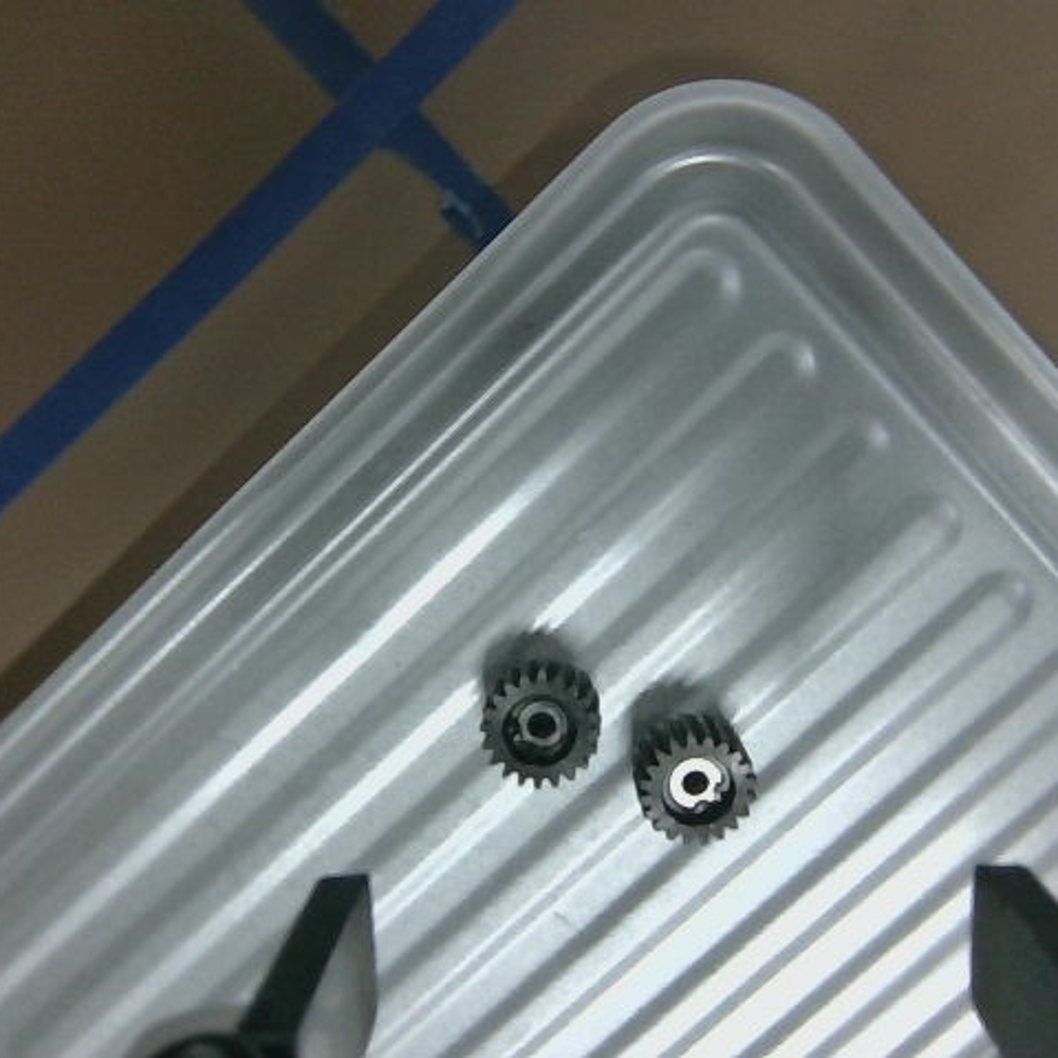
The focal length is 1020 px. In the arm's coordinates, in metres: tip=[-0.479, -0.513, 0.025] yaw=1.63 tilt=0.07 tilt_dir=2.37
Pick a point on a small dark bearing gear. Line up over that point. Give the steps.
Small dark bearing gear: at (545, 706)
Spot straight below the gripper: (651, 843)
Offset right in the image ≈ -0.018 m
Offset up in the image ≈ 0.028 m
Image right, in the arm's axes = (cos(yaw), sin(yaw)) = (cos(1.63), sin(1.63)) = (-0.059, 0.998)
Image up, in the arm's axes = (-sin(yaw), cos(yaw)) = (-0.998, -0.059)
Move = offset right · image right + offset up · image up = -0.018 · (-0.059, 0.998) + 0.028 · (-0.998, -0.059) = (-0.027, -0.020) m
New position = tip + move = (-0.479, -0.513) + (-0.027, -0.020) = (-0.506, -0.533) m
Distance to move = √((-0.027)² + (-0.020)²) = 0.034 m
Lined up already (within 0.02 m)? 0.034 ≥ 0.02, so no
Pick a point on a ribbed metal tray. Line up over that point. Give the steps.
Ribbed metal tray: at (715, 430)
Spot straight below the gripper: (651, 843)
Offset right in the image ≈ 0.012 m
Offset up in the image ≈ 0.073 m
Image right, in the arm's axes = (cos(yaw), sin(yaw)) = (cos(1.63), sin(1.63)) = (-0.059, 0.998)
Image up, in the arm's axes = (-sin(yaw), cos(yaw)) = (-0.998, -0.059)
Move = offset right · image right + offset up · image up = 0.012 · (-0.059, 0.998) + 0.073 · (-0.998, -0.059) = (-0.074, 0.008) m
New position = tip + move = (-0.479, -0.513) + (-0.074, 0.008) = (-0.553, -0.505) m
Distance to move = √((-0.074)² + 0.008²) = 0.074 m
Lined up already (within 0.02 m)? 0.074 ≥ 0.02, so no
